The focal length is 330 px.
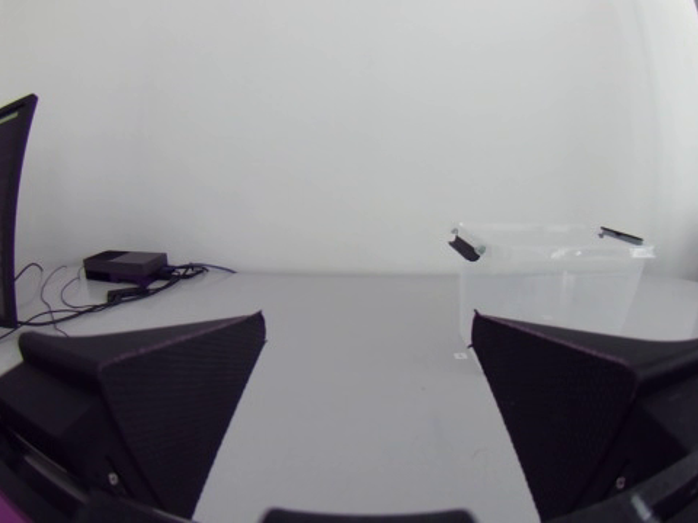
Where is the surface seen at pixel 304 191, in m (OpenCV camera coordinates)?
(-0.107, -0.168, 0.771)

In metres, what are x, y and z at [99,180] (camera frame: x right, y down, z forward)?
(-0.777, -0.229, 0.783)

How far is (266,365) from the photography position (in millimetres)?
424

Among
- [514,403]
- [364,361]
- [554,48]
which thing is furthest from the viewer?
[554,48]

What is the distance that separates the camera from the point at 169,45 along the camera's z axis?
67.4cm

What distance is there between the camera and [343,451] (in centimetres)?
27.9

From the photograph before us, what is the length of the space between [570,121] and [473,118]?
29.8 cm

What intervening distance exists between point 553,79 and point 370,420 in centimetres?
89.6

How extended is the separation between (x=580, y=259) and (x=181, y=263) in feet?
2.959

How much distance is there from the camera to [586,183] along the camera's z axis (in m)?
0.723

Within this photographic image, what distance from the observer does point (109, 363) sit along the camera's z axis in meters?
0.045

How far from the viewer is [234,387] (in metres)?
0.084

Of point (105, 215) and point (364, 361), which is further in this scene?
point (105, 215)

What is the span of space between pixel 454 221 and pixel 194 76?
0.779 m

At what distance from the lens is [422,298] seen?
2.172 ft

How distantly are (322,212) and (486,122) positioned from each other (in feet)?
1.518

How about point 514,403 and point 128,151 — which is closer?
point 514,403

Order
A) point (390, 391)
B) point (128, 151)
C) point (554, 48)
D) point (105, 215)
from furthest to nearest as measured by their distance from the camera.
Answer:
1. point (105, 215)
2. point (128, 151)
3. point (554, 48)
4. point (390, 391)

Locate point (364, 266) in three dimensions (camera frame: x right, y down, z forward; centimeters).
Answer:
(3.7, 1.3, 81.3)

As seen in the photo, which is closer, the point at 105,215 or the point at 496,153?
the point at 496,153

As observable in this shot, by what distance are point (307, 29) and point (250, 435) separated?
0.830 m

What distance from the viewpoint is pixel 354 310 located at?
0.608 m

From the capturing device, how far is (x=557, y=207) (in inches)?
29.39
